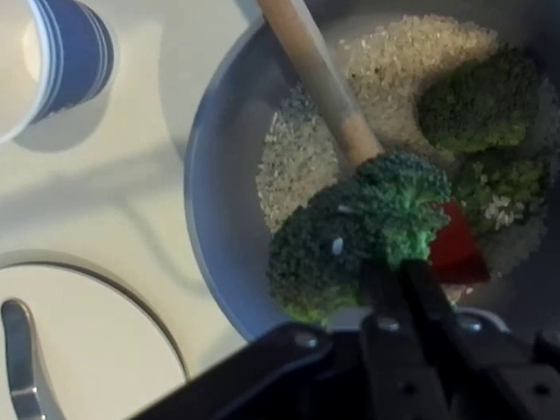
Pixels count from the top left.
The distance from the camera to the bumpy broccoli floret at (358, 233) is 165 millimeters.
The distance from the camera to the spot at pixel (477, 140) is 317 millimeters.
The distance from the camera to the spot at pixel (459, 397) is 116 millimeters.
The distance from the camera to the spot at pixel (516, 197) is 329 millimeters.
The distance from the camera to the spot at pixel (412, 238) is 163 millimeters.
